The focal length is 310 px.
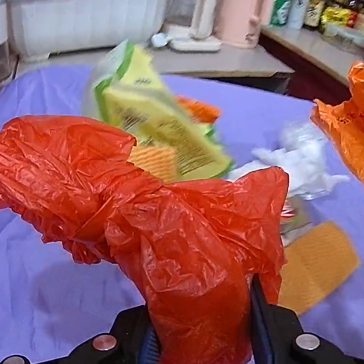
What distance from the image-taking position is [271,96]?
21.70 inches

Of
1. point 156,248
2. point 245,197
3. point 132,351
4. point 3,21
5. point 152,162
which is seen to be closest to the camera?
point 132,351

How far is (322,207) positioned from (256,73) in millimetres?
491

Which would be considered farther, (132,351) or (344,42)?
(344,42)

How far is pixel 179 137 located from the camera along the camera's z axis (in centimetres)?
27.3

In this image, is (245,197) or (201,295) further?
(245,197)

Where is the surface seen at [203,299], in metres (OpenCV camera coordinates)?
(0.006, 0.036, 0.090)

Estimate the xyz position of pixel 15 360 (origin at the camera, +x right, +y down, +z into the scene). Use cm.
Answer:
(-4.5, 4.5, 6.3)

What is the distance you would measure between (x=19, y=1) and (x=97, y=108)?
0.473 metres

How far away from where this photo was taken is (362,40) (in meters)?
0.836

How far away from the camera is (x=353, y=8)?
0.949 metres

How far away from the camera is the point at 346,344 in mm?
225

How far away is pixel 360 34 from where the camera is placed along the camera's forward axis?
35.02 inches

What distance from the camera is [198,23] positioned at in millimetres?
717

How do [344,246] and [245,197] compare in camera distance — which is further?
[344,246]

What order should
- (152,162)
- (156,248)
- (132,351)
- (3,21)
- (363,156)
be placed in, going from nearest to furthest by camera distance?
(132,351), (156,248), (363,156), (152,162), (3,21)

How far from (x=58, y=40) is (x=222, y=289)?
0.704 m

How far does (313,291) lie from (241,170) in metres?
0.161

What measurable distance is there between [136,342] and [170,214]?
0.153 feet

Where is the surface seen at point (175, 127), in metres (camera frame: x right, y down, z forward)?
(-0.005, -0.047, 0.265)

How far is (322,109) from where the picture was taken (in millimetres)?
223

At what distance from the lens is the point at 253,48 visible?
864mm

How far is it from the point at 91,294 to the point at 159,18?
0.672 meters
